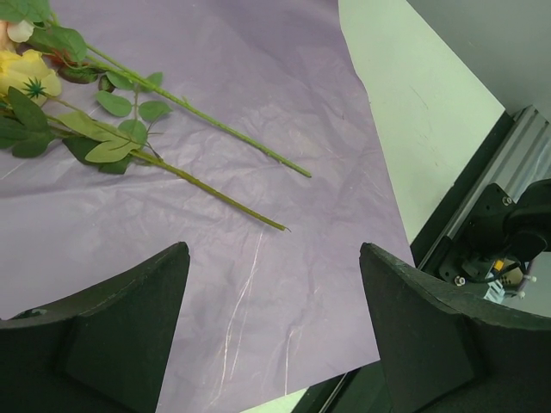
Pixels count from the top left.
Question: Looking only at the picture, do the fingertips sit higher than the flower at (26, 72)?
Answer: No.

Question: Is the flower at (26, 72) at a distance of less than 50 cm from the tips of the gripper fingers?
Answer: Yes.

